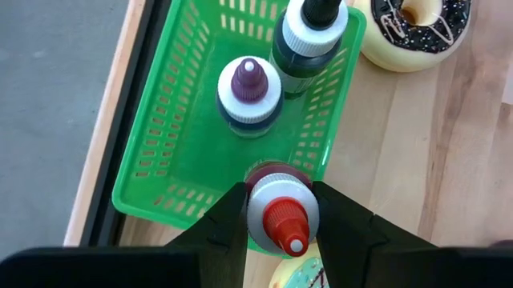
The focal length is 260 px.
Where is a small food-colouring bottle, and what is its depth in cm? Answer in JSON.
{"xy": [313, 21], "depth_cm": 10.6}
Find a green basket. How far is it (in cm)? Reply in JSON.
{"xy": [187, 158], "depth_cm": 20.3}
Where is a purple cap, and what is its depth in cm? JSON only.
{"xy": [250, 84], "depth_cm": 12.6}
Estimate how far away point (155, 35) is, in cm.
19.4
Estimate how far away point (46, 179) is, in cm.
100.3
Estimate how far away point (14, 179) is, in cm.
100.3
